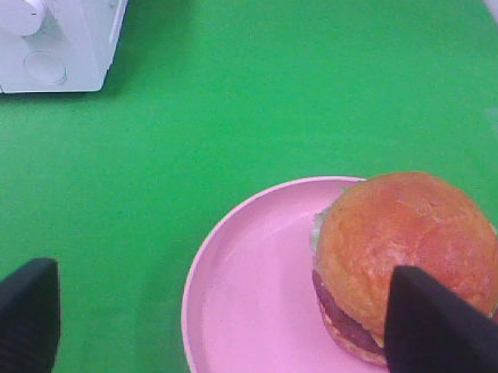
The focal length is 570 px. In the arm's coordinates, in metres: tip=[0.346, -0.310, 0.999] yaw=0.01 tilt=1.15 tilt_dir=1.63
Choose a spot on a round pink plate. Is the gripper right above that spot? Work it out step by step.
Round pink plate: at (250, 333)
Where the gripper would land: below the image
Gap right in the image ~ -0.002 m
Gap up in the image ~ 0.116 m
Image right, in the arm's axes = (cos(yaw), sin(yaw)) = (cos(0.01), sin(0.01)) = (1.000, 0.010)
Image up, in the arm's axes = (-sin(yaw), cos(yaw)) = (-0.010, 1.000)
Move = gap right * image right + gap up * image up = -0.002 * (1.000, 0.010) + 0.116 * (-0.010, 1.000) = (-0.003, 0.116) m
Goal = tip + move = (0.346, -0.310) + (-0.003, 0.116) = (0.343, -0.194) m
Distance to move = sqrt((-0.003)**2 + 0.116**2) = 0.116 m
Lined up (within 0.02 m)? 0.116 >= 0.02, so no
